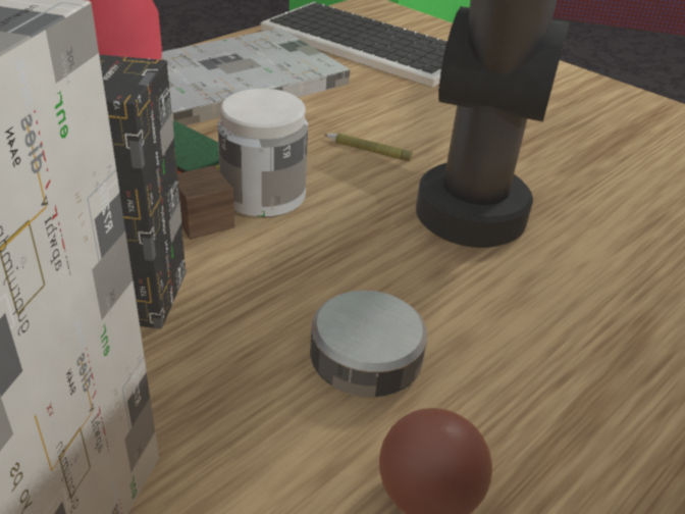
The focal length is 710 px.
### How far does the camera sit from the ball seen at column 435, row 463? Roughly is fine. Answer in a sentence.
The distance from the camera to the ball seen at column 435, row 463 is 40 centimeters.

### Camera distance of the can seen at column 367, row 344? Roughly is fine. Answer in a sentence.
Relative to the camera, the can seen at column 367, row 344 sits at a depth of 50 centimeters.

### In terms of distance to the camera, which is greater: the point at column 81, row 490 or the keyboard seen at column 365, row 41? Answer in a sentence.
In this photo, of the point at column 81, row 490 and the keyboard seen at column 365, row 41, the more distant one is the keyboard seen at column 365, row 41.

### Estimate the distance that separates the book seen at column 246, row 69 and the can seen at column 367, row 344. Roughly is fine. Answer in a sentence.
From the book seen at column 246, row 69 to the can seen at column 367, row 344 it is 52 centimeters.

